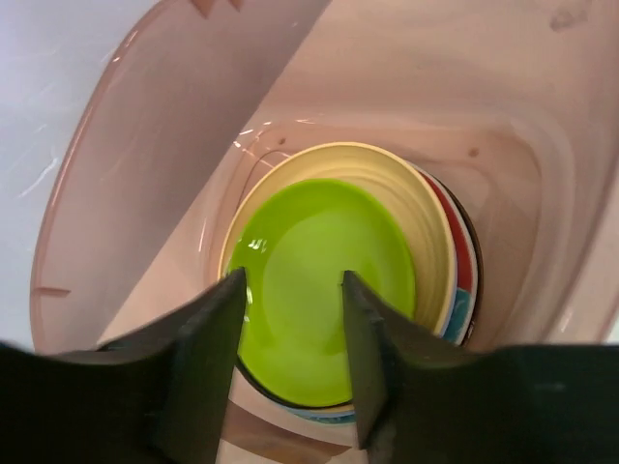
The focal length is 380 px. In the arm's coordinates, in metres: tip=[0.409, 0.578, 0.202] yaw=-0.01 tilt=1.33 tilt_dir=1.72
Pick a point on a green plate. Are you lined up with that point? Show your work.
Green plate: pixel (319, 229)
Spot straight below the gripper: (424, 336)
Offset right in the image ≈ -0.050 m
Offset up in the image ≈ 0.073 m
Image right, in the arm's axes = (cos(yaw), sin(yaw)) = (cos(-0.01), sin(-0.01)) = (1.000, -0.010)
Image up, in the arm's axes = (-sin(yaw), cos(yaw)) = (0.010, 1.000)
Move = offset right × image right + offset up × image up = -0.050 × (1.000, -0.010) + 0.073 × (0.010, 1.000) = (-0.049, 0.073) m
Target = tip + move = (0.409, 0.578) + (-0.049, 0.073) = (0.360, 0.651) m
Distance to move = √((-0.049)² + 0.073²) = 0.088 m
Lined up (within 0.02 m)? 0.088 ≥ 0.02, so no
